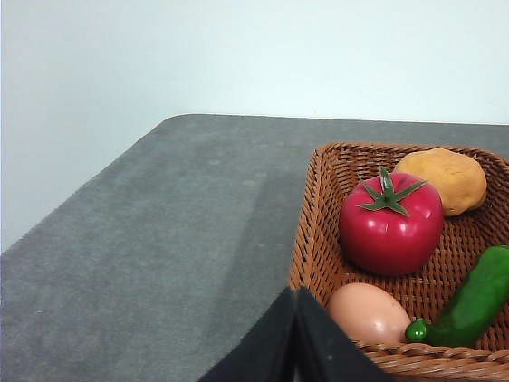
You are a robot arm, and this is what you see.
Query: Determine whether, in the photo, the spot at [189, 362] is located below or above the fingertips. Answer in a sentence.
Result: The spot at [189, 362] appears below the fingertips in the photo.
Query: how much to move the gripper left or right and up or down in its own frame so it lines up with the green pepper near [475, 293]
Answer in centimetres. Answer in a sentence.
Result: To line the gripper up with the green pepper near [475, 293] in its own frame, it should move 11.7 cm right and 8.2 cm down.
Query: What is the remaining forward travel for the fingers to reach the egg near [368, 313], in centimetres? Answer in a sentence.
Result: The axial distance from the jaws to the egg near [368, 313] is 10.0 cm.
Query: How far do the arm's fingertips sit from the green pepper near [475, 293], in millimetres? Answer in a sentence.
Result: From the fingertips, the distance to the green pepper near [475, 293] comes to 192 mm.
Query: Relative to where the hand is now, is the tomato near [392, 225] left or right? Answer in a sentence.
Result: The lateral correction needed for the tomato near [392, 225] is to the right.
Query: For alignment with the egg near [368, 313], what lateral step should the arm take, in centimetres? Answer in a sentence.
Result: The lateral move that lines the hand up with the egg near [368, 313] is 4.1 cm right.
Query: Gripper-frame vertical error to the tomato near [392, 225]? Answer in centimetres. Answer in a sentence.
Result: The up/down offset of the tomato near [392, 225] from the tool axis, in the end effector's frame, is 5.1 cm down.
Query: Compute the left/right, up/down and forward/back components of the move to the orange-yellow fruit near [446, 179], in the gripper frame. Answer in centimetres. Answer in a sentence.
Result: Measured from the fingertips in the gripper's own frame, the orange-yellow fruit near [446, 179] lies 13.6 cm right, 4.3 cm down and 25.5 cm forward.
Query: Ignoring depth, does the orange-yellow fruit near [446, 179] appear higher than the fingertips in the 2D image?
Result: Yes.
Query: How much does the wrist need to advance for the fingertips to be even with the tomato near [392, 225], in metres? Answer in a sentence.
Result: For the fingertips to be even with the tomato near [392, 225], the arm must advance 0.169 m.
